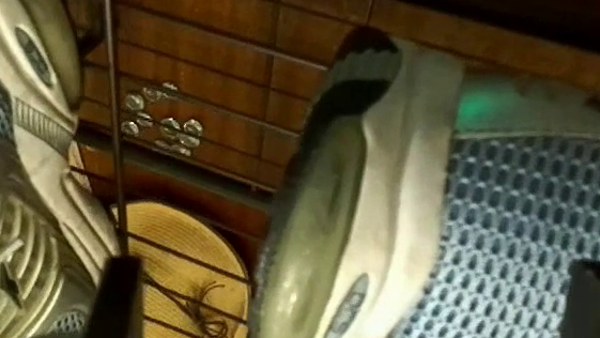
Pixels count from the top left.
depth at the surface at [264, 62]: 664 mm.
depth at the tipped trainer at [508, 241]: 184 mm.
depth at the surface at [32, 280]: 296 mm.
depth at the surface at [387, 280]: 189 mm.
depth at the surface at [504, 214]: 183 mm.
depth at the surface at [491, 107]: 191 mm.
